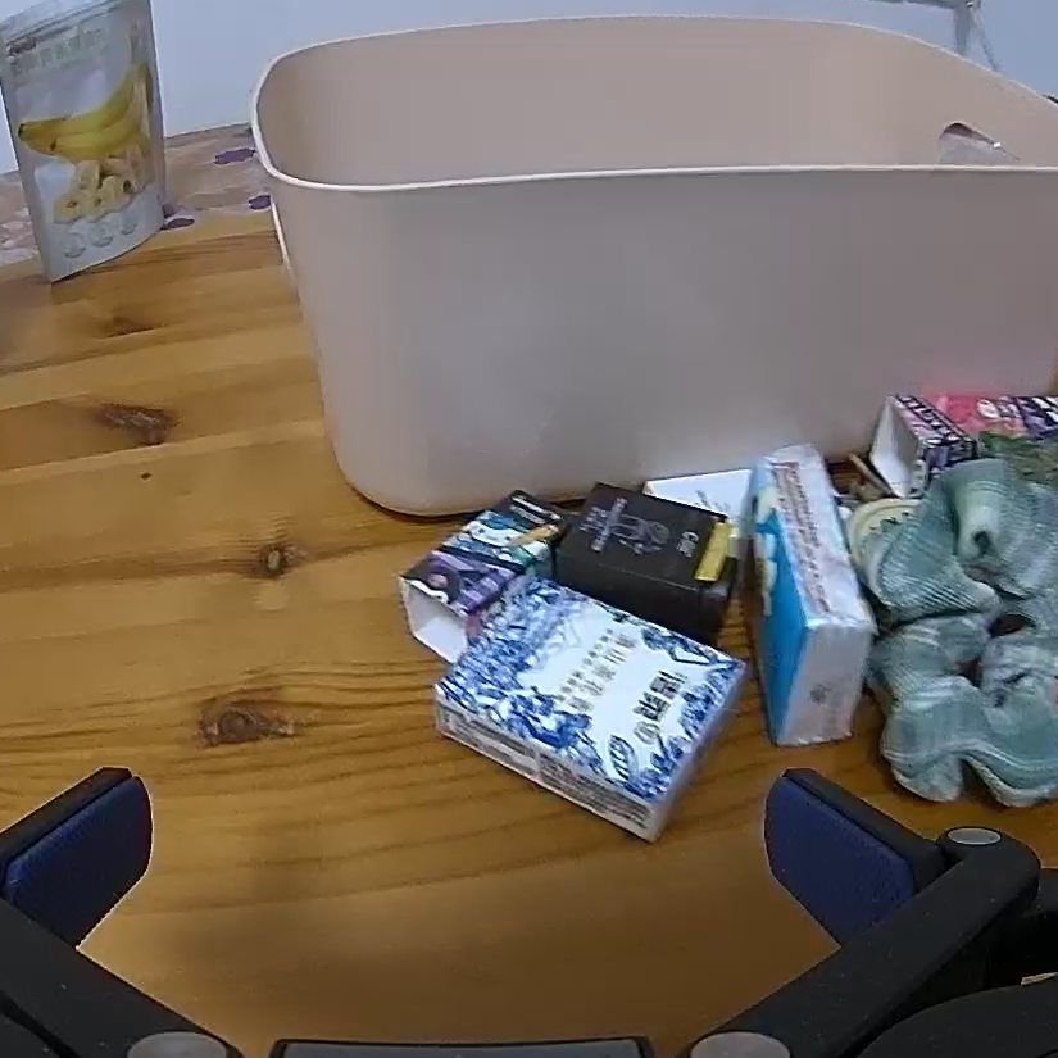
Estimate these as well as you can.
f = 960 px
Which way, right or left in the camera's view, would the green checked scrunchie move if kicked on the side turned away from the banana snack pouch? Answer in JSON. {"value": "left"}
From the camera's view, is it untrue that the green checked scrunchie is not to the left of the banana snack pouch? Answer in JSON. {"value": "no"}
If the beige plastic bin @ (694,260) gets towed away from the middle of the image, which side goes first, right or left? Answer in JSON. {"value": "right"}
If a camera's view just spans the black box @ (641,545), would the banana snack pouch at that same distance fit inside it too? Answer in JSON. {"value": "no"}
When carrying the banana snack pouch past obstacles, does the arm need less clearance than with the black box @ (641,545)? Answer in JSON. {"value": "no"}
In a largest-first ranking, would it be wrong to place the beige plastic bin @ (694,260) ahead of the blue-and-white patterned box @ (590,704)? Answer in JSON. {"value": "no"}
